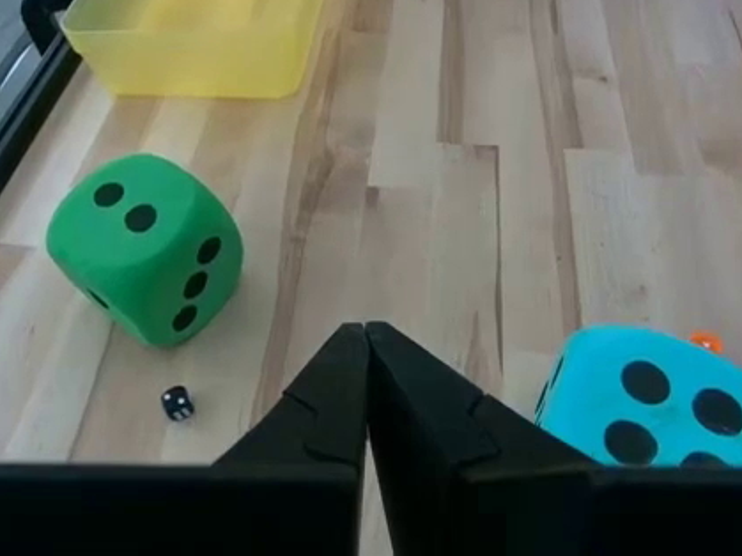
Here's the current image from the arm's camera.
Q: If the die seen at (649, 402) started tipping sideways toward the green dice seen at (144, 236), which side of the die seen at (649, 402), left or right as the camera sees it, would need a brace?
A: Left.
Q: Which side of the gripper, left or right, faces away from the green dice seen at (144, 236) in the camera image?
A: Right.
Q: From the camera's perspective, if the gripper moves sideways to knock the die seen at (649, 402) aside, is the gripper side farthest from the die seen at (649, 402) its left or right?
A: Left.
